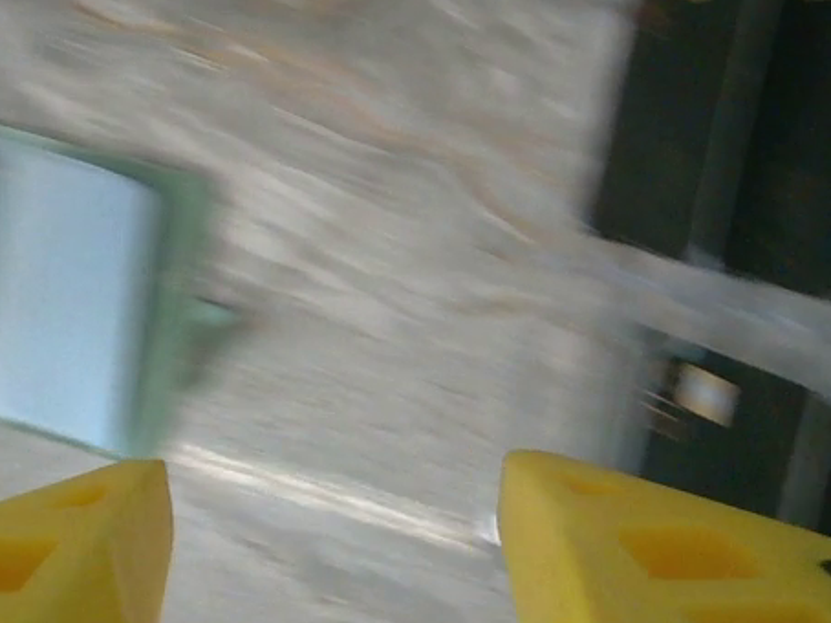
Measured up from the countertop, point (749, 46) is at 48 millimeters.
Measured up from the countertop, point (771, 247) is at 54 millimeters.
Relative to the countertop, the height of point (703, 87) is 41 millimeters.
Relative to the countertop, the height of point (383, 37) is 0 millimeters.
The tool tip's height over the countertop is 143 millimeters.
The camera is 234 millimeters above the countertop.
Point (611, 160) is 17 millimeters above the countertop.
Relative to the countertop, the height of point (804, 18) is 52 millimeters.
